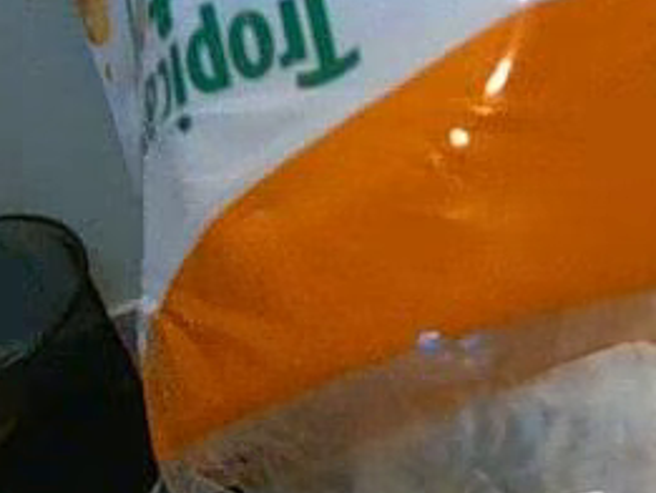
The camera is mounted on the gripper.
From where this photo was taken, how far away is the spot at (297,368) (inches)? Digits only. 2.4
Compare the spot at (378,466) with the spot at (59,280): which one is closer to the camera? spot at (378,466)
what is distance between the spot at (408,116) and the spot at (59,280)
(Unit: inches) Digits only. 40.6
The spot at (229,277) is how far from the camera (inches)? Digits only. 2.6
